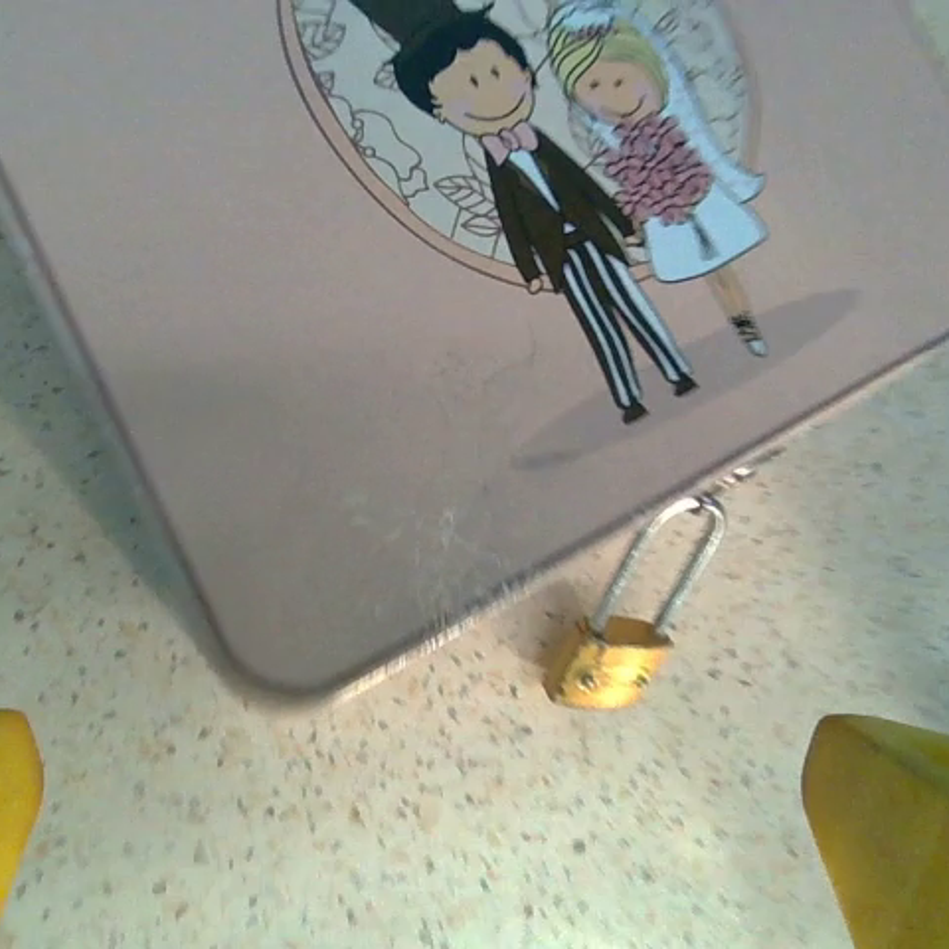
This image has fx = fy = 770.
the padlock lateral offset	0.05m right
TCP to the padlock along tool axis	0.10m
